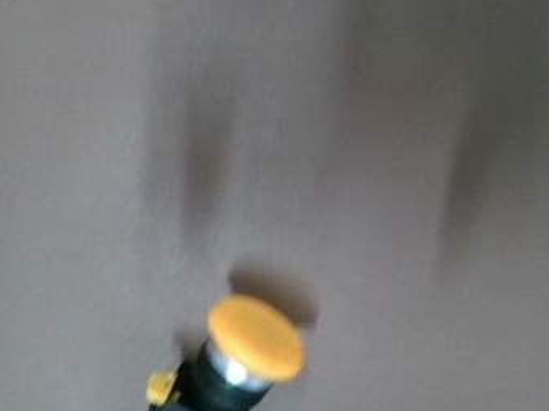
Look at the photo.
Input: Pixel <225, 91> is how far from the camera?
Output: about 8.8 in
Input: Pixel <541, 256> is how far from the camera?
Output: about 9.1 in
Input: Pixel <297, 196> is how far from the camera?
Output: about 9.1 in
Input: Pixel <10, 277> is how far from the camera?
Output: about 9.7 in
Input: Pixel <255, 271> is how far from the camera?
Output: about 9.4 in
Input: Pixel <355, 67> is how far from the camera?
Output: about 8.6 in
